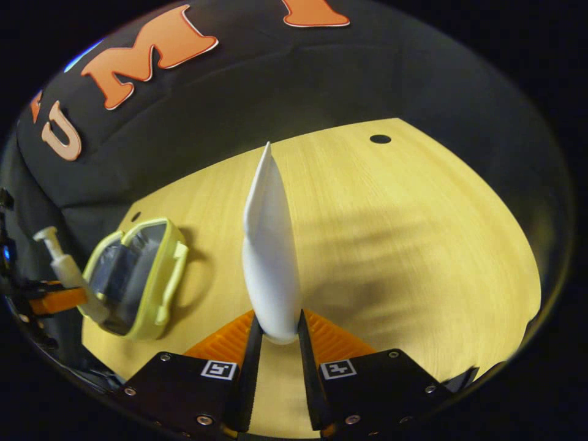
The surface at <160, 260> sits 271 mm from the camera.
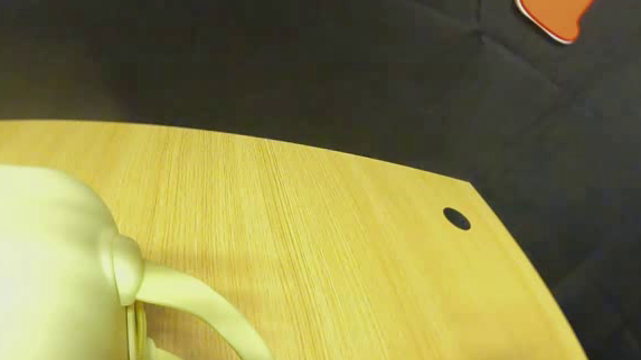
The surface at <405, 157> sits 605 mm from the camera.
